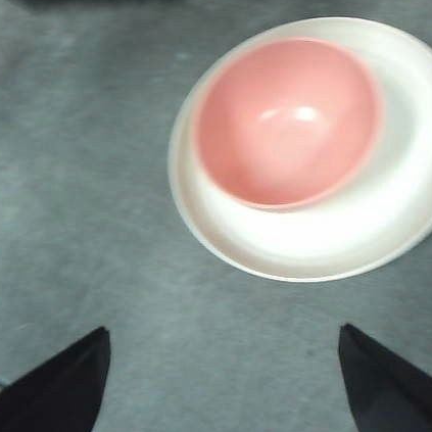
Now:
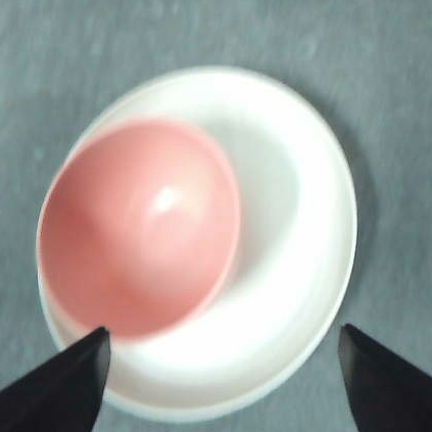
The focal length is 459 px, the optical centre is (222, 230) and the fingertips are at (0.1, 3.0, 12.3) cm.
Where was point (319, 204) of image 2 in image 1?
[430, 150]
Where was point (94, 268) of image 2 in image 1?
[226, 151]
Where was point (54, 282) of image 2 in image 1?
[201, 148]
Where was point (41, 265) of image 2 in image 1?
[196, 132]
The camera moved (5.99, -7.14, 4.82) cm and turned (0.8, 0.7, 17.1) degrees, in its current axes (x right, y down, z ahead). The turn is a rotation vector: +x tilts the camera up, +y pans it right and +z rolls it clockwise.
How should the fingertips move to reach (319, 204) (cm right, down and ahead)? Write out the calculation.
In image 1: (430, 150)
Lens distortion: small
With the camera's turn undone = (430, 150) rotated by (-0.8, -0.7, -17.1) degrees = (391, 101)
Parallax in y = 101 − 204 = -103 px
Pixels from centre = 101 − 230 = -129 px
Depth = (focal length × move down − pixels from centre × move ahead) ÷ parallax = (459 × (-7.14) − (-129) × 4.82) ÷ (-103) = (-3277.26 − (-621.78)) ÷ (-103) = -2655.48 ÷ (-103) = 25.8 cm
Right of the camera = (x − centre x) × depth ÷ focal length = (319 − 222) × 25.8 ÷ 459 = 5.5 cm
Down from the camera = (y − centre y) × depth ÷ focal length = (204 − 230) × 25.8 ÷ 459 = -1.5 cm
Offset = (right, down, depth) − fingertips = (5.5, -1.5, 25.8) − (0.1, 3.0, 12.3) = (5.4, -4.5, 13.5) cm
Would closing now pinch that exact spot? no
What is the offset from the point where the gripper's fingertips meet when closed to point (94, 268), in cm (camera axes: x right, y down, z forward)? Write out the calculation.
In image 1: (226, 151)
Lens distortion: small
With the camera's turn undone = (226, 151) rotated by (-0.8, -0.7, -17.1) degrees = (198, 161)
Parallax in y = 161 − 268 = -107 px
Pixels from centre = 161 − 230 = -69 px
Depth = (focal length × move down − pixels from centre × move ahead) ÷ parallax = (459 × (-7.14) − (-69) × 4.82) ÷ (-107) = (-3277.26 − (-332.58)) ÷ (-107) = -2944.68 ÷ (-107) = 27.5 cm
Right of the camera = (x − centre x) × depth ÷ focal length = (94 − 222) × 27.5 ÷ 459 = -7.7 cm
Down from the camera = (y − centre y) × depth ÷ focal length = (268 − 230) × 27.5 ÷ 459 = 2.3 cm
Offset = (right, down, depth) − fingertips = (-7.7, 2.3, 27.5) − (0.1, 3.0, 12.3) = (-7.8, -0.7, 15.2) cm
Would closing now pinch that exact spot? no
